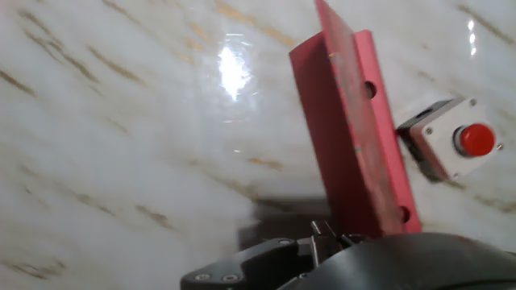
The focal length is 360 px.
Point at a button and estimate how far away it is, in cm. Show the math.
Location: (477, 135)
Endpoints: (459, 140), (494, 140)
Size in the image = 494 - 459 = 35 px
True size ~ 3.4 cm
Distance = focal length * true size / size in the image = 360 * 3.4 / 35 = 35.0 cm
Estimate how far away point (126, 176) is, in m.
0.442
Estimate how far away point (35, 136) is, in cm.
43.3
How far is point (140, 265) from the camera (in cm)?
44.9
